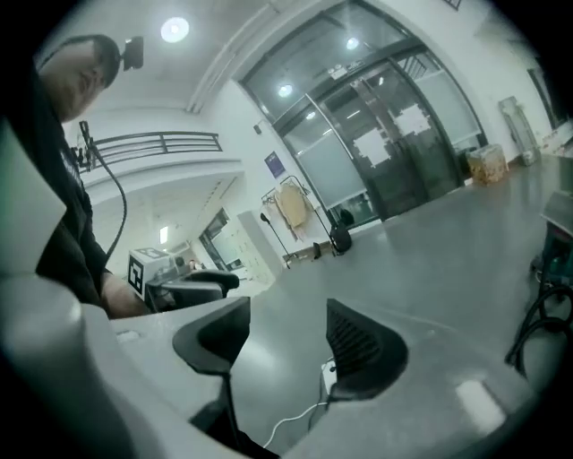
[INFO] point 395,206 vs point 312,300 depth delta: 0.5 m
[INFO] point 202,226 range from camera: 4.9 m
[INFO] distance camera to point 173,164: 1.6 m
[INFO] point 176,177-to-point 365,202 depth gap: 0.6 m
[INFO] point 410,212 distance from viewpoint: 1.8 m
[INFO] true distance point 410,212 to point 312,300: 2.1 m
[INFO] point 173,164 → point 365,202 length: 3.3 m
